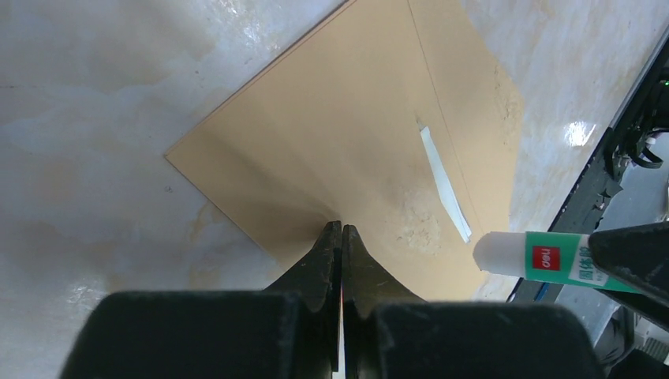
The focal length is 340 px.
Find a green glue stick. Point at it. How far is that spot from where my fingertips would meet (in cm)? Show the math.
Where the fingertips would meet: pixel (340, 234), depth ≈ 14.9 cm
Green glue stick: pixel (535, 256), depth ≈ 12.9 cm
Ahead = object depth − fingertip depth = 12.9 − 14.9 = -2.0 cm
Right of the fingertips ≈ 7.4 cm
Down from the fingertips ≈ 0.6 cm
Distance = √(ahead² + right² + down²) = √((-2.0)² + 7.4² + 0.6²) = 7.7 cm
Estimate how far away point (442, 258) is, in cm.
21.8
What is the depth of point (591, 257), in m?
0.118
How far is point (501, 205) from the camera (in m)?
0.247
